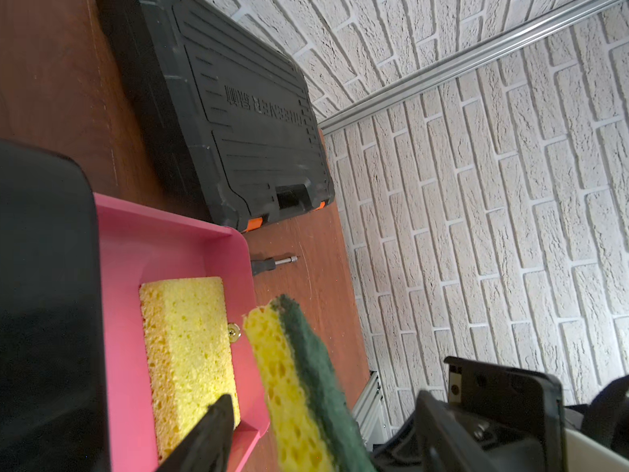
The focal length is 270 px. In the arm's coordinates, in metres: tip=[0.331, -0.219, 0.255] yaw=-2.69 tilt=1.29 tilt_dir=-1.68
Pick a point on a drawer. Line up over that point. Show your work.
Drawer: pixel (124, 290)
Where the gripper would land: (129, 399)
Error right in the image ≈ -0.021 m
Error up in the image ≈ 0.053 m
Image right, in the arm's axes = (cos(yaw), sin(yaw)) = (cos(-2.69), sin(-2.69)) = (-0.900, -0.436)
Image up, in the arm's axes = (-sin(yaw), cos(yaw)) = (0.436, -0.900)
Move = error right * image right + error up * image up = -0.021 * (-0.900, -0.436) + 0.053 * (0.436, -0.900) = (0.042, -0.039) m
New position = tip + move = (0.331, -0.219) + (0.042, -0.039) = (0.373, -0.258) m
Length of the move = sqrt(0.042^2 + (-0.039)^2) = 0.057 m
Already lined up (within 0.02 m)? 0.057 >= 0.02, so no
